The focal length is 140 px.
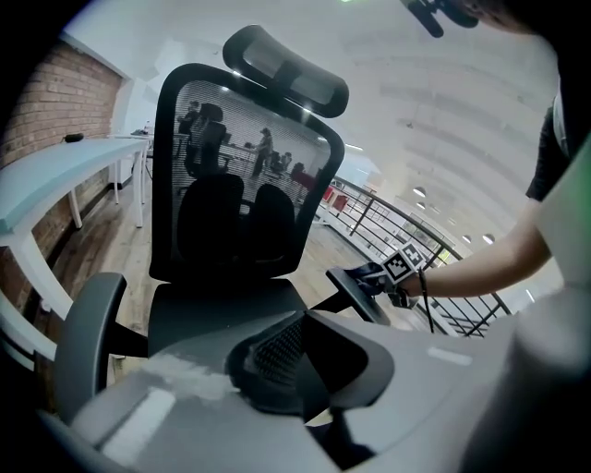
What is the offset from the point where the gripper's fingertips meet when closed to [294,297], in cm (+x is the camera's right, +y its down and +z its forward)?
(-3.5, 15.7, 39.4)

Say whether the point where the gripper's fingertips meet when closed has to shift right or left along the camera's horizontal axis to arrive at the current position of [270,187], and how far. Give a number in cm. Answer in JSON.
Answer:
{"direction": "left", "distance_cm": 8.9}

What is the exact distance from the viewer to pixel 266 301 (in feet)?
1.452

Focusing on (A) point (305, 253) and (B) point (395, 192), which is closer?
(A) point (305, 253)

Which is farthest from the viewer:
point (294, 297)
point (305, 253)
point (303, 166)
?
point (305, 253)

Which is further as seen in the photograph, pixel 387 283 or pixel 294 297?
pixel 294 297

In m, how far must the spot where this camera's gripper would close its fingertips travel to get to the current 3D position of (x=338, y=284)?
0.307

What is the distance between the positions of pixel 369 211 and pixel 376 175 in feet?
9.903

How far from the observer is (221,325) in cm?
31.4

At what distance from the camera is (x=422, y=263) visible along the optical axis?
0.891ft

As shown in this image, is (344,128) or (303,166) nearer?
(303,166)

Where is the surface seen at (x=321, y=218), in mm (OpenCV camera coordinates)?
(405, -465, 2704)

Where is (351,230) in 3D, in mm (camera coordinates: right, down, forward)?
(1020, -237, 2747)

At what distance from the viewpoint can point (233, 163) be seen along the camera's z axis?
0.903ft

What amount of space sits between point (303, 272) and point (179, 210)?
4.083 ft

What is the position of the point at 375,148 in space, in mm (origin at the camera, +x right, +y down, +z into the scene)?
(2284, -2901, 3537)

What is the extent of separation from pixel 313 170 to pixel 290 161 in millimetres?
83

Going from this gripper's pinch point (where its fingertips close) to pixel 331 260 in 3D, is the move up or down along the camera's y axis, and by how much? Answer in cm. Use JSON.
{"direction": "down", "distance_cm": 18.8}

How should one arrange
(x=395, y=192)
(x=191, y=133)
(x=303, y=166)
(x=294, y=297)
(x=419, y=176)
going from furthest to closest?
(x=395, y=192), (x=419, y=176), (x=294, y=297), (x=303, y=166), (x=191, y=133)

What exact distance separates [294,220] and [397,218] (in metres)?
2.640

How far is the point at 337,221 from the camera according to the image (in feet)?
9.613

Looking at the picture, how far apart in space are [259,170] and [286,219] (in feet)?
0.519

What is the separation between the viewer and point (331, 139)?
38.5 centimetres

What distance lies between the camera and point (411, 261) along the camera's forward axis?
0.892 feet

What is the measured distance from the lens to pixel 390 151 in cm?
379.1

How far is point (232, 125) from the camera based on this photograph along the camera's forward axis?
23.9 centimetres

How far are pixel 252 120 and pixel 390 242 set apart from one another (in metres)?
2.765
